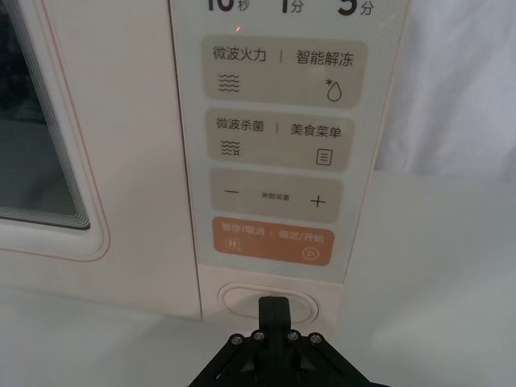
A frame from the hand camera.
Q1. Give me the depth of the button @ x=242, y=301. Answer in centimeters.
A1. about 18.4 centimeters

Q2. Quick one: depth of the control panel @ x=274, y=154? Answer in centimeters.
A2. about 13.0 centimeters

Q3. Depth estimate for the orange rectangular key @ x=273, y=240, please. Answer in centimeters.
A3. about 15.5 centimeters

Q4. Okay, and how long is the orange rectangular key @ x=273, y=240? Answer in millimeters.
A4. about 58 millimeters

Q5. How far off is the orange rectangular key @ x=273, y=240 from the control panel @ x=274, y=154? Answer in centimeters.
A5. about 4.6 centimeters

